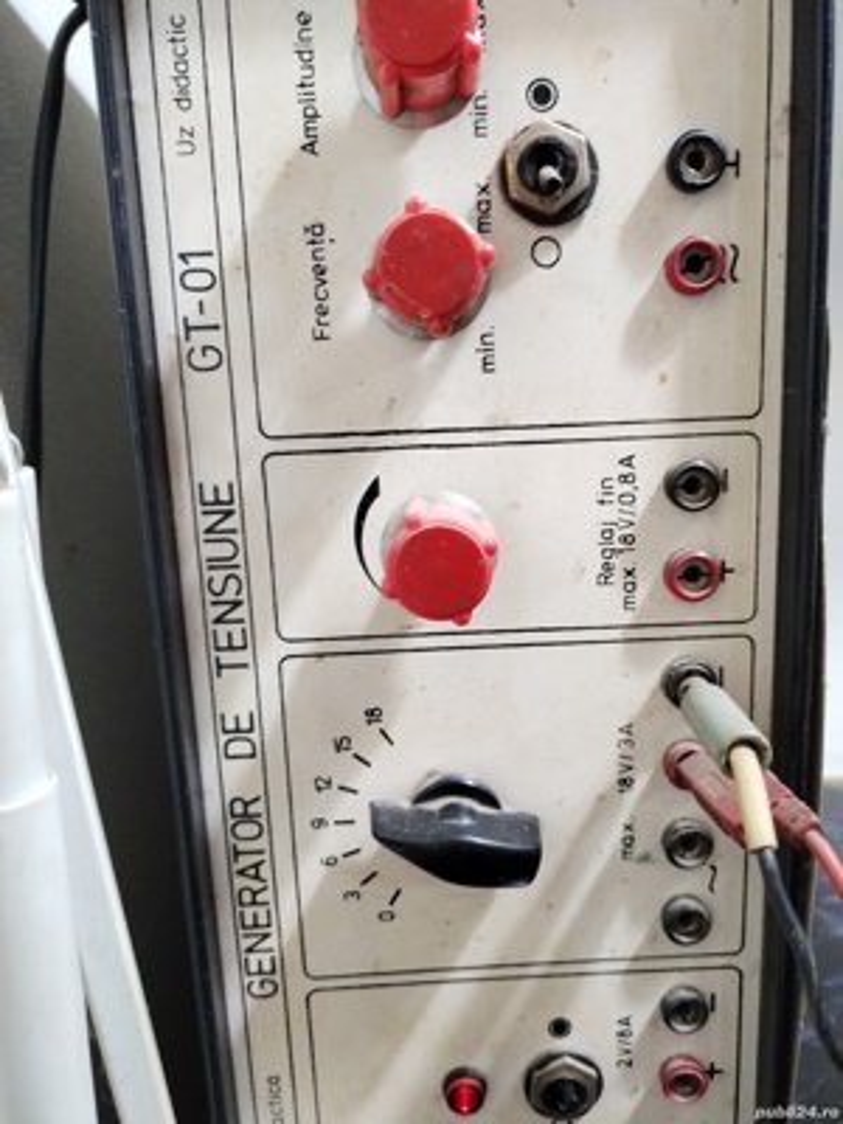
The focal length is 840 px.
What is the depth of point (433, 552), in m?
0.161
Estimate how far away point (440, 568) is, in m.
0.161
